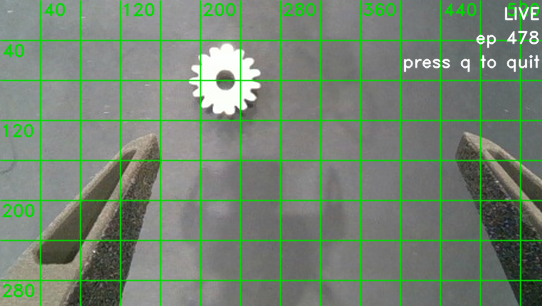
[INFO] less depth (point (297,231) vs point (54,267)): Point (54,267).
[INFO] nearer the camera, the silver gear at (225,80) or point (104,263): Point (104,263).
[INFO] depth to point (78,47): 301 millimetres.
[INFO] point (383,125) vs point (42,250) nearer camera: Point (42,250).
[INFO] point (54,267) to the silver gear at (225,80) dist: 241 millimetres.
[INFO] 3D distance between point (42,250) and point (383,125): 287 millimetres.
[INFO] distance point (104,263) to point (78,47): 265 millimetres.
